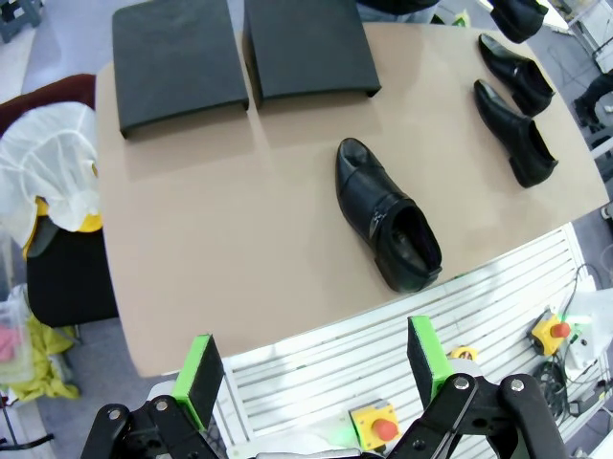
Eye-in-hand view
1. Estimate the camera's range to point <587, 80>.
2.563 metres from the camera.
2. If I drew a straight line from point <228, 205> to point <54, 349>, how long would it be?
~1.084 metres
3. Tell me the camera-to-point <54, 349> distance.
Roughly 1.024 metres.
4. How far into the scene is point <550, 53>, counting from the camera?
It's roughly 2.522 metres from the lens.
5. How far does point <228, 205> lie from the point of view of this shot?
The camera is 0.537 metres from point <228, 205>.
